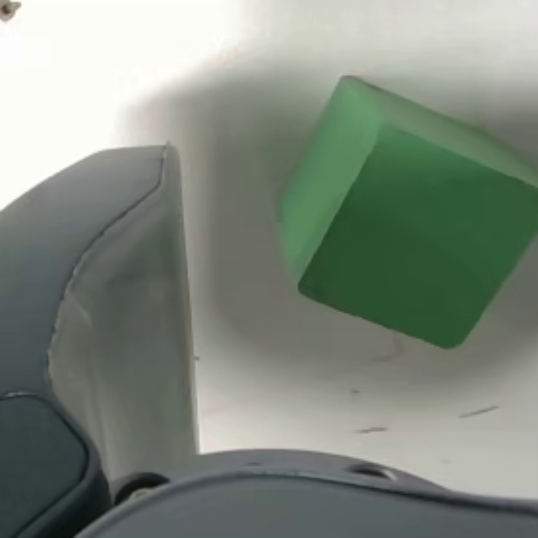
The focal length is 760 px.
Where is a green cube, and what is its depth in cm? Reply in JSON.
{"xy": [411, 213], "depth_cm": 15.1}
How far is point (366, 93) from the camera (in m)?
0.169
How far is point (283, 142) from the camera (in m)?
0.186
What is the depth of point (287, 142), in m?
0.186
